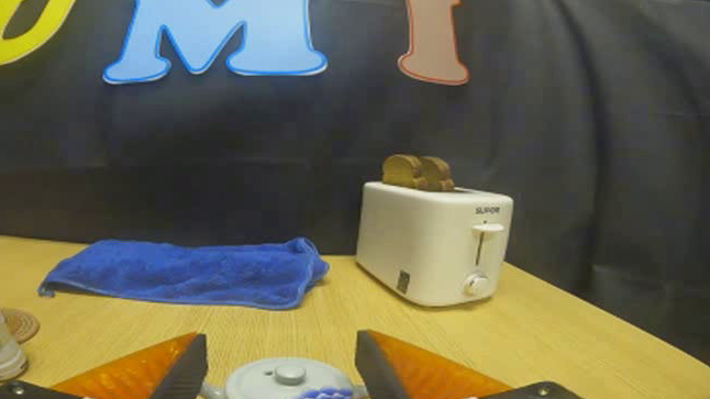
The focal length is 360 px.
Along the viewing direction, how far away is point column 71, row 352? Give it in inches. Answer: About 7.5 in.
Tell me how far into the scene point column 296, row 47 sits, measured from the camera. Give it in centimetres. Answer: About 52.1 cm.
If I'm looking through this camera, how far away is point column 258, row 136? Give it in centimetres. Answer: About 52.4 cm.
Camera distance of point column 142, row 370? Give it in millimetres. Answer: About 87 mm.
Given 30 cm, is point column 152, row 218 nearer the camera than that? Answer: No.
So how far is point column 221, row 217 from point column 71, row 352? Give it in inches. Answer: About 14.2 in.
